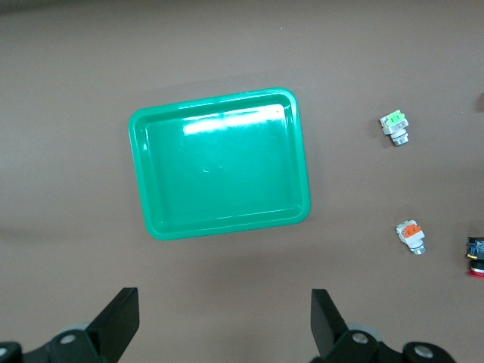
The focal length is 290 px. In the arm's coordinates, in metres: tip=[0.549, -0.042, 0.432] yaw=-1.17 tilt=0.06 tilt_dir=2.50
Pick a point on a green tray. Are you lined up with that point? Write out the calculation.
Green tray: at (221, 162)
Where the gripper would land: (251, 189)
Gap right in the picture: about -0.059 m
Gap up in the picture: about 0.055 m
Picture right, in the arm's axes = (cos(yaw), sin(yaw)) = (cos(-1.17), sin(-1.17)) = (0.390, -0.921)
Picture up, in the arm's axes = (-sin(yaw), cos(yaw)) = (0.921, 0.390)
Move = gap right * picture right + gap up * picture up = -0.059 * (0.390, -0.921) + 0.055 * (0.921, 0.390) = (0.028, 0.076) m
New position = tip + move = (0.549, -0.042) + (0.028, 0.076) = (0.577, 0.034) m
Length of the move = sqrt(0.028^2 + 0.076^2) = 0.081 m
Lined up (within 0.02 m)? 0.081 >= 0.02, so no
